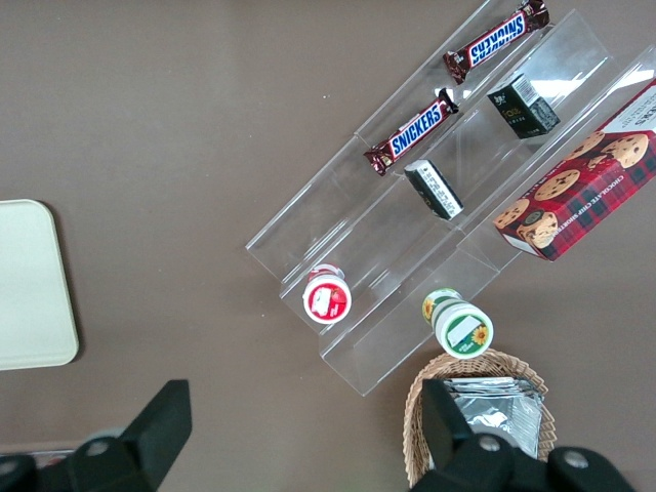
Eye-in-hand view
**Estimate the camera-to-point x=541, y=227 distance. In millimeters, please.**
362

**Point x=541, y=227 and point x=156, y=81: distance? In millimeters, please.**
516

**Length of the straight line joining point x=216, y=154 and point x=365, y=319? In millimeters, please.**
320

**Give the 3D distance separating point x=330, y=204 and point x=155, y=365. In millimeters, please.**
368

